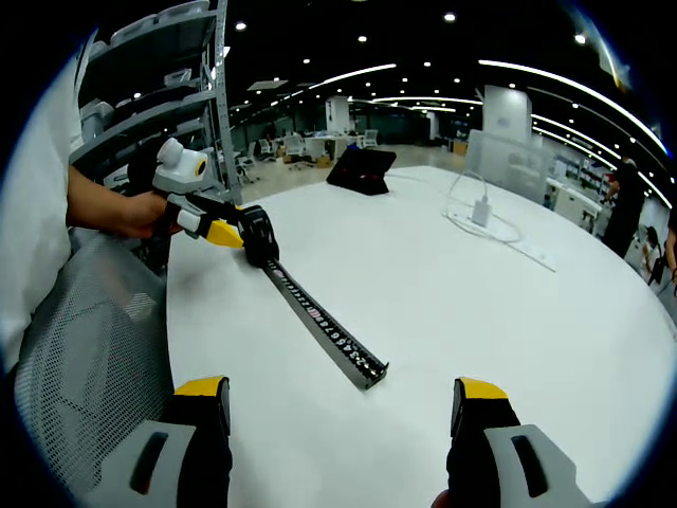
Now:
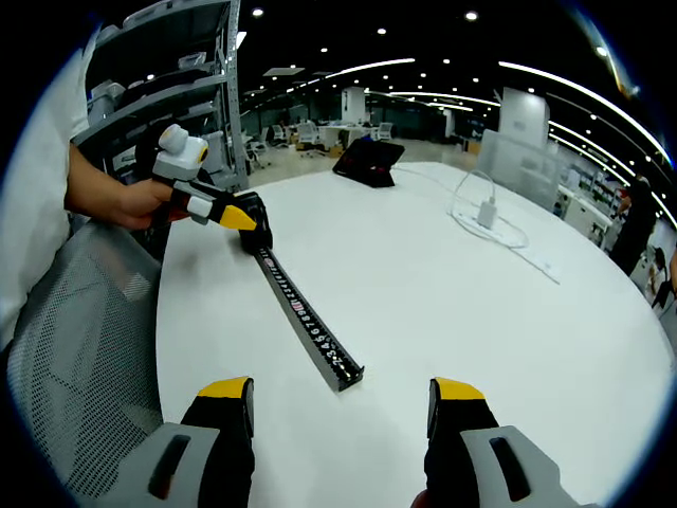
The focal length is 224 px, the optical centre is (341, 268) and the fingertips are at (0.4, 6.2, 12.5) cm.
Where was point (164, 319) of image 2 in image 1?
[176, 333]
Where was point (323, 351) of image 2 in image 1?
[346, 353]
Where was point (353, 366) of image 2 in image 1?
[378, 364]
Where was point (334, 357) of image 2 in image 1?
[357, 357]
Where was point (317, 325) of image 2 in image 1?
[337, 329]
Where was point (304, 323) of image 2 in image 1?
[323, 328]
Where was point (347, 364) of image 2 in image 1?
[371, 363]
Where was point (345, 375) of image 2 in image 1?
[370, 373]
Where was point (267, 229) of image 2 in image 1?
[272, 241]
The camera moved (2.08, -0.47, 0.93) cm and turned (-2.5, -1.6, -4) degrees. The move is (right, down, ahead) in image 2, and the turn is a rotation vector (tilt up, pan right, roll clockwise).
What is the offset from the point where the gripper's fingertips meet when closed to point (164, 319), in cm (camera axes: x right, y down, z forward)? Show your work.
Same point in image 1: (176, 333)
Lens distortion: too large to triangulate
Depth ≈ 22.2 cm
Right of the camera ≈ -23.3 cm
Down from the camera ≈ 6.6 cm
Offset = (right, down, depth) - fingertips = (-23.3, 6.6, 22.2) - (0.4, 6.2, 12.5) = (-23.7, 0.4, 9.7) cm
Is that point where the fingertips would close? no
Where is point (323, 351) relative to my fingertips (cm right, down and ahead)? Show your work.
Same point in image 1: (346, 353)
Lens distortion: small
Corrected for the turn = (346, 353) rotated by (2.5, 1.6, 4) degrees = (347, 342)
Parallax in x = 347 - 323 = 24 px
Pixels from centre = 347 - 341 = 6 px
Depth = (focal length × move right - pixels from centre × move ahead) / parallax = (224 × 2.08 - 6 × 0.93) / 24 = (465.92 - 5.58) / 24 = 460.34 / 24 = 19.2 cm
Right of the camera ≈ -1.6 cm
Down from the camera ≈ 7.5 cm
Offset = (right, down, depth) - fingertips = (-1.6, 7.5, 19.2) - (0.4, 6.2, 12.5) = (-2.0, 1.3, 6.7) cm
Is that point where the fingertips would close? no
